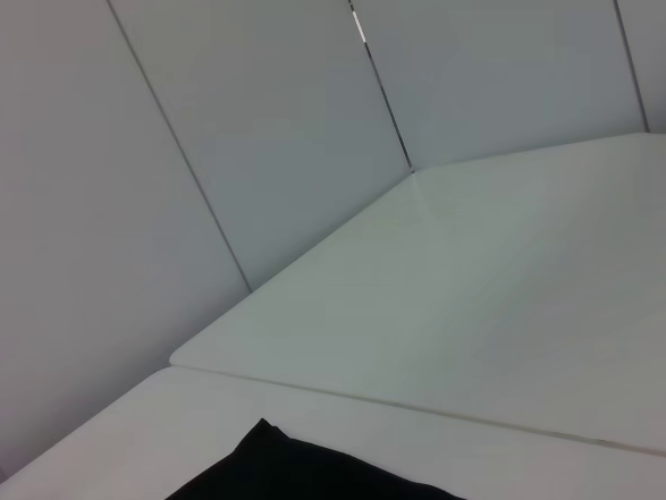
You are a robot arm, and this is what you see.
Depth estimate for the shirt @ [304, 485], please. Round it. 52 centimeters
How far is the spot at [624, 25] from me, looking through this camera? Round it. 89 centimeters
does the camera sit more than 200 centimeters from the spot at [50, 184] no
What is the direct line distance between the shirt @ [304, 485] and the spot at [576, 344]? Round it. 24 centimeters
